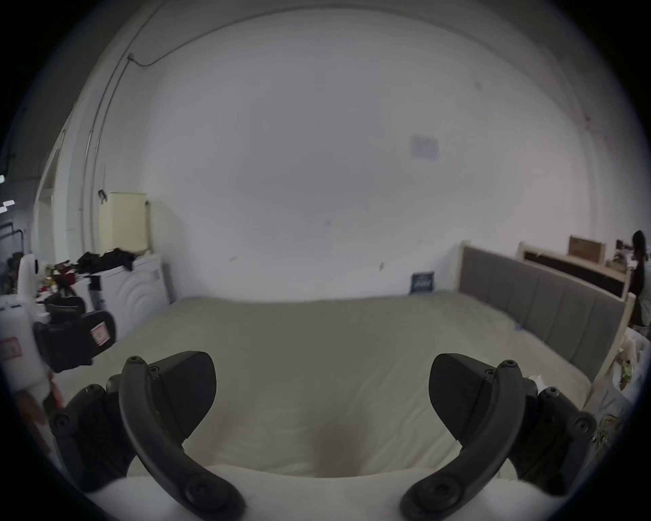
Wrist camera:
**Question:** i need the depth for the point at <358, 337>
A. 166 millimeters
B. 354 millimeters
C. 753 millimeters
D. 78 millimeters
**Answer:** C

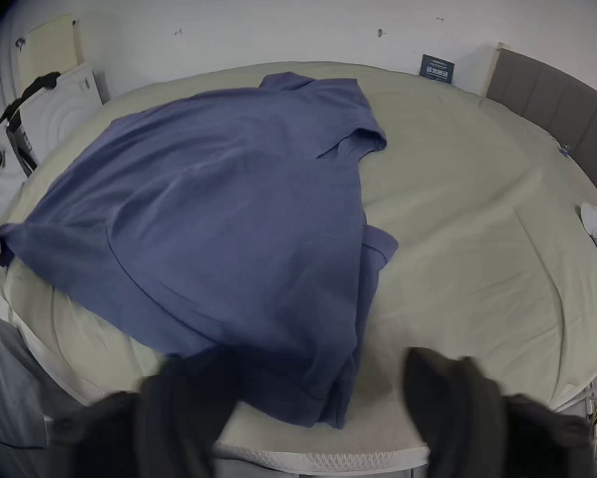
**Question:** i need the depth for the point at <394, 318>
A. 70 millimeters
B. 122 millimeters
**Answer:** B

